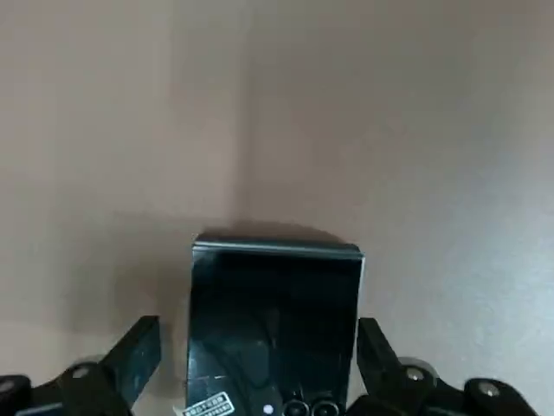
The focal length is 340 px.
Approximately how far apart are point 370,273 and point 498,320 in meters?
0.070

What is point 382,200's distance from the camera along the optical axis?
6.09 inches

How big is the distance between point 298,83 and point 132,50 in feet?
0.238

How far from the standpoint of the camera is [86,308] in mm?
153

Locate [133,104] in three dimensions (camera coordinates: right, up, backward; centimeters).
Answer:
(-6.3, 4.7, -14.5)

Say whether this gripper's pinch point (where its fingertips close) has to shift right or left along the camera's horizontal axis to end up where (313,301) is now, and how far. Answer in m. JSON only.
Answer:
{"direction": "right", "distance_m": 0.023}

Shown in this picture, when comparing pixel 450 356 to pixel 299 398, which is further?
pixel 450 356

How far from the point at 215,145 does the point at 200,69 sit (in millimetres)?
33

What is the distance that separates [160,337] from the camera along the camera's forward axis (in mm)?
144

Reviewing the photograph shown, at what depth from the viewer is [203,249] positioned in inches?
5.23

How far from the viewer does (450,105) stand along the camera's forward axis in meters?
0.152

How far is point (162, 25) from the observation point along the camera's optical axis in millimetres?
142

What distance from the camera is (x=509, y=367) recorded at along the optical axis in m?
0.166

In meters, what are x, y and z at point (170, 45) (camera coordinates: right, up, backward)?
(-0.046, 0.072, -0.143)

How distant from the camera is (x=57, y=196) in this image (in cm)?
14.7

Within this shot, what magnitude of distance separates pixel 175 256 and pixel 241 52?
0.311ft

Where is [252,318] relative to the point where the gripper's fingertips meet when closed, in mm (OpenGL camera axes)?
(-2, 8, 19)

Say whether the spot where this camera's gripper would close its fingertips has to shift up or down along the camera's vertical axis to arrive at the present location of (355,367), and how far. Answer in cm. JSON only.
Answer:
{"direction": "down", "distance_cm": 2.2}

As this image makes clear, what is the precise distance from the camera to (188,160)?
14.8 centimetres

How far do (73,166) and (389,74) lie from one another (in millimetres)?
146

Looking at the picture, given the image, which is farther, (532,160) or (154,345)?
(532,160)

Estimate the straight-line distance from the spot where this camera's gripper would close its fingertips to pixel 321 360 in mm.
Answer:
33

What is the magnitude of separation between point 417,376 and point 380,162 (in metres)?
0.091

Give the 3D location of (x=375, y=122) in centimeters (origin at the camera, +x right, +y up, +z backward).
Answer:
(4.4, 4.1, -15.1)
